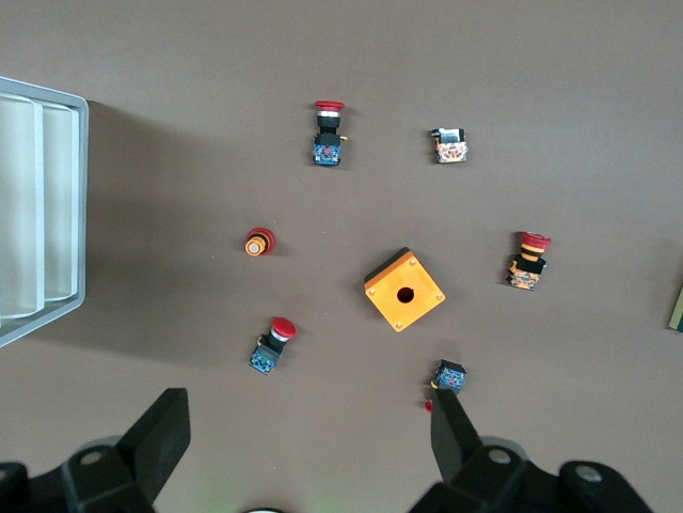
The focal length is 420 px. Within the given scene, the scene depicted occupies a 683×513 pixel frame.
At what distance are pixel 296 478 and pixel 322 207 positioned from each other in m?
0.43

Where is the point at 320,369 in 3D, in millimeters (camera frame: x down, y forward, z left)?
(160, 616, 36)

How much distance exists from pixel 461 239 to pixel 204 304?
0.37m

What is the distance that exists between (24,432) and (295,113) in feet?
2.11

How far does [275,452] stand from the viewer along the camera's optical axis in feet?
2.13

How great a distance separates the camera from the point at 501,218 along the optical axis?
22.17 inches

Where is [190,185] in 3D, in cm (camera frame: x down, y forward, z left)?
(-10.2, 55.4, 20.7)

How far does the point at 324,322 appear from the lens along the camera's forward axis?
599 mm

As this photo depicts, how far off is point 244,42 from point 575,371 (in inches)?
25.62

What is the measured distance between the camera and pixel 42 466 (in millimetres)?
658

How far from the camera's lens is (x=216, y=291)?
1.931 feet

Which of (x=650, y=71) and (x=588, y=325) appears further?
(x=588, y=325)

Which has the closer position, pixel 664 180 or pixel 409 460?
pixel 664 180

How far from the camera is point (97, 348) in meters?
0.61

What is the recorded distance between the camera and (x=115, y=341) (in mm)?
607

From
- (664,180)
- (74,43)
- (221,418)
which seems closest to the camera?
(74,43)

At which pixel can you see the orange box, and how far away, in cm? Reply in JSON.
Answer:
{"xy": [404, 289], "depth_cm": 53.7}

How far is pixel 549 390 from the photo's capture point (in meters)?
0.62
